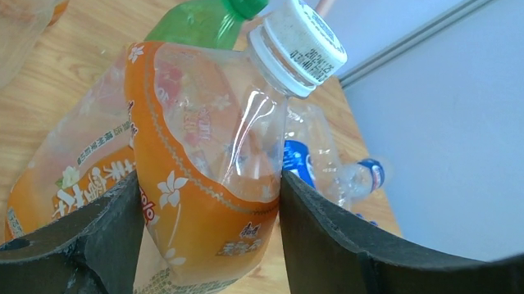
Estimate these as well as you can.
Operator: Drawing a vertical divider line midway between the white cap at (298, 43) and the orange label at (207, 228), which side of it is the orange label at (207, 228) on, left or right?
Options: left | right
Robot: left
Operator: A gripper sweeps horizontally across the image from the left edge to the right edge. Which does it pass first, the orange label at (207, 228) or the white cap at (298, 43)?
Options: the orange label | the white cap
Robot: the orange label
